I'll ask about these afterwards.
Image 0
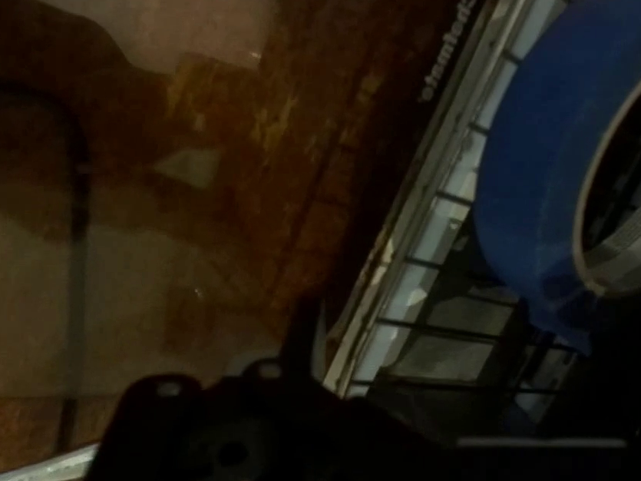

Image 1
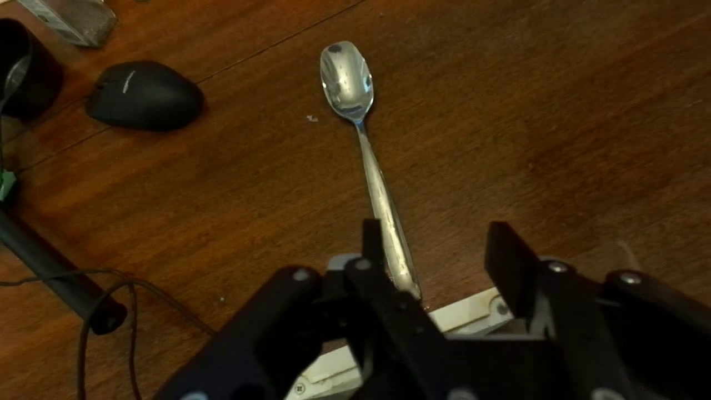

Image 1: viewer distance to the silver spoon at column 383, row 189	289 millimeters.
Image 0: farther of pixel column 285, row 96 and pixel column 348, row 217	Pixel column 348, row 217.
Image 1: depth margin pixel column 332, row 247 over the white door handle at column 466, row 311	70 millimeters.
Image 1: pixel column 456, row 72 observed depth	321 millimeters.
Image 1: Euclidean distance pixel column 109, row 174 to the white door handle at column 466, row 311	315 millimeters.
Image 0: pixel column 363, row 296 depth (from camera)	201 millimeters.
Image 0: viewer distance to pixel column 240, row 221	207 millimeters.
